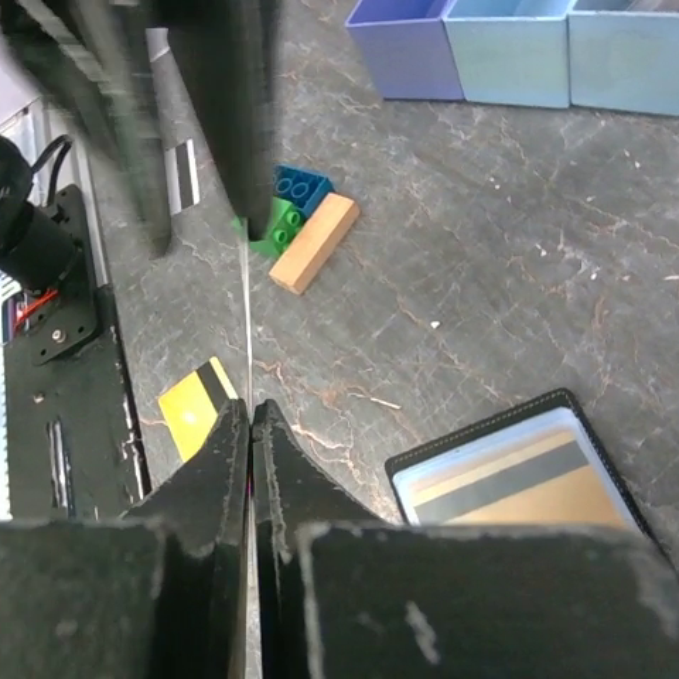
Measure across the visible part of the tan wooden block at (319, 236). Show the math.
True size ≈ 7.7 cm
Opposite edges: (283, 286), (348, 199)
Apparent size = sqrt((348 - 283)^2 + (286 - 199)^2) = 109 px
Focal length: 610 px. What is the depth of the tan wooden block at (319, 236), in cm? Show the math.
Distance from the camera = focal length * true size / apparent size = 610 * 7.7 / 109 = 43.1 cm
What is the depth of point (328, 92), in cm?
50.9
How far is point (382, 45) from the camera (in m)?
0.430
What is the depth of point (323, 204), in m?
0.435
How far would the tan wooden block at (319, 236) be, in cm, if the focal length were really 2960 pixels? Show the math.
Distance from the camera = focal length * true size / apparent size = 2960 * 7.7 / 109 = 209.1 cm
